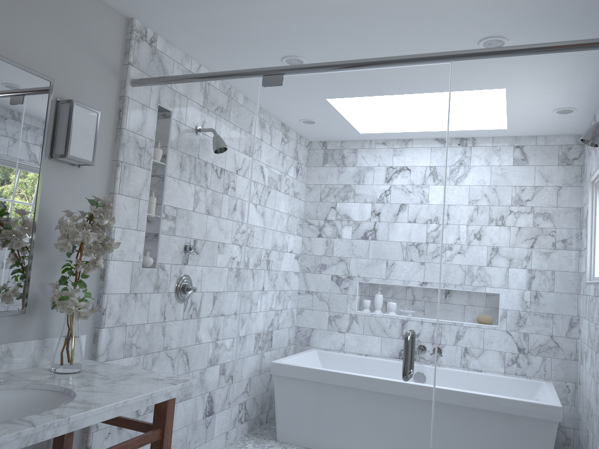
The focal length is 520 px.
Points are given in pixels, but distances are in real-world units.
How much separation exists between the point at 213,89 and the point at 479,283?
13.4 feet

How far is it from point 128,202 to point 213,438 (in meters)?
2.63

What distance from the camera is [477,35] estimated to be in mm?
2499

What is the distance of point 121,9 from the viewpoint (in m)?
2.51

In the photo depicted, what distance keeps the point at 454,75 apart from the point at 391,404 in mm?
3850

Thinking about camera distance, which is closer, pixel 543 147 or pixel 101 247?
pixel 101 247

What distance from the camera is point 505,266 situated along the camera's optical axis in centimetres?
599

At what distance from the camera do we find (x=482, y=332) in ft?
18.6

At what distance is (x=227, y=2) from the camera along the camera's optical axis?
2.37m

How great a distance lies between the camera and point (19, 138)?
2.03 metres

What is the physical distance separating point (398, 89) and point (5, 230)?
5.28 meters

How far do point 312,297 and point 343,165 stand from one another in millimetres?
1939

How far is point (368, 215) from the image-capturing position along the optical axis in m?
6.66

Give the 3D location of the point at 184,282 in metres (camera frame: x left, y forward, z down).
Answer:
(1.18, 5.33, 0.59)

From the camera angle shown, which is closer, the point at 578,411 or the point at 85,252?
the point at 85,252

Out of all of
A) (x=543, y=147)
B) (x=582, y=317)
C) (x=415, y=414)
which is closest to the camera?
(x=415, y=414)

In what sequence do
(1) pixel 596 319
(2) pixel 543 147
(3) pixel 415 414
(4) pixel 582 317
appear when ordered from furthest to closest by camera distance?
(2) pixel 543 147, (4) pixel 582 317, (1) pixel 596 319, (3) pixel 415 414

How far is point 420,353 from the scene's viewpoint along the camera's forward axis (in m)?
5.50

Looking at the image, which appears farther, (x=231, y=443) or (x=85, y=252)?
(x=231, y=443)

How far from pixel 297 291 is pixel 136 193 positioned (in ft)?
7.31

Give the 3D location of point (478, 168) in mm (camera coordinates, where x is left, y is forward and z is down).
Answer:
(-2302, 6659, -717)

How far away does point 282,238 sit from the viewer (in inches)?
254

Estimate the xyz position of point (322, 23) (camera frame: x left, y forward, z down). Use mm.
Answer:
(-109, 2501, -969)
